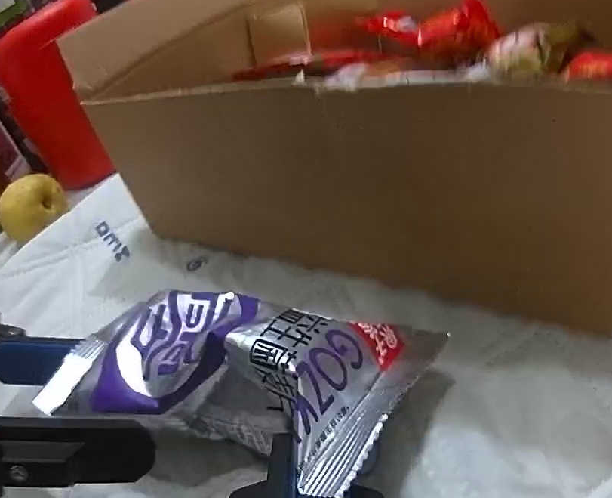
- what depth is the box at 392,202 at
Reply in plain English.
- Roughly 0.142m.
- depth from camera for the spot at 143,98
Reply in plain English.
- Estimated at 0.165m.
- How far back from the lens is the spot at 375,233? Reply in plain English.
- Depth: 0.156m.
